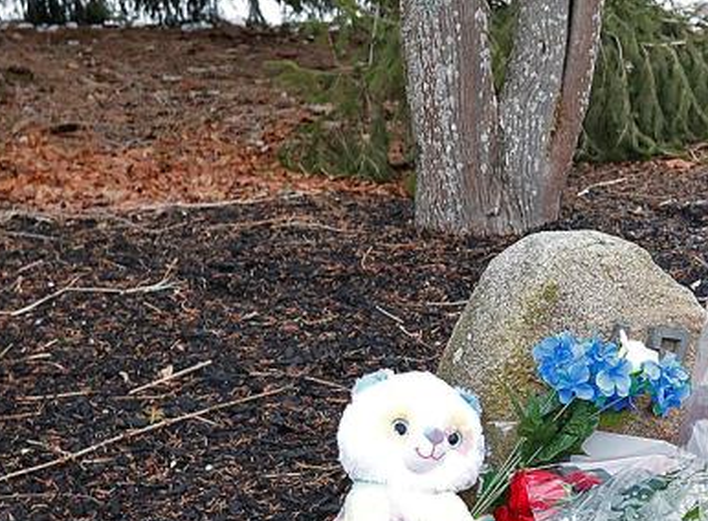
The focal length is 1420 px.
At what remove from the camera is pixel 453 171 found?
14.9 ft

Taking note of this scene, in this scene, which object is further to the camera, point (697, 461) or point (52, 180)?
point (52, 180)

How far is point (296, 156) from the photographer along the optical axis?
5629 millimetres

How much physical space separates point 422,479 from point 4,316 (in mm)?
1807

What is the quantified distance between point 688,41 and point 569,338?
3787 mm

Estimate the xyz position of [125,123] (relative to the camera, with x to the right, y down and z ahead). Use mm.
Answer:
(-1027, -620, 6482)

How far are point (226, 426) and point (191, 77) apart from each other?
4258 millimetres

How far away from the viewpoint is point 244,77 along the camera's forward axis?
24.1 feet

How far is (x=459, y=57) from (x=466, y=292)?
0.79m

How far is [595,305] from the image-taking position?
9.89 ft

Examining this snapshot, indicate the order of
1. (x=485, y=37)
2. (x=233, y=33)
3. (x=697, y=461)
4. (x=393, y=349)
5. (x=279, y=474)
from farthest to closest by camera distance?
(x=233, y=33) > (x=485, y=37) > (x=393, y=349) > (x=279, y=474) > (x=697, y=461)

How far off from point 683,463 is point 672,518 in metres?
0.36

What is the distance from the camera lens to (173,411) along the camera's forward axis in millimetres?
3442

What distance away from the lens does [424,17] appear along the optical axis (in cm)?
443

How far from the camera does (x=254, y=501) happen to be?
9.96ft

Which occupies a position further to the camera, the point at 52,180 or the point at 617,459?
the point at 52,180

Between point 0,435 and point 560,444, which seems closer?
point 560,444

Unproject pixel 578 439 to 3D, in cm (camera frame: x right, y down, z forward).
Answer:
(43, 34, 270)

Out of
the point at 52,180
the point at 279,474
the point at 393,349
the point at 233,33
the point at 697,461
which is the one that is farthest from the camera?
the point at 233,33

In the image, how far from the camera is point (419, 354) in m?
3.70

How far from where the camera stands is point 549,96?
457cm

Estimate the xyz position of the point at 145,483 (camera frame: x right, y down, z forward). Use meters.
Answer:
(-0.44, 0.48, 3.14)

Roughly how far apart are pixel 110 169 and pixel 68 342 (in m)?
2.00
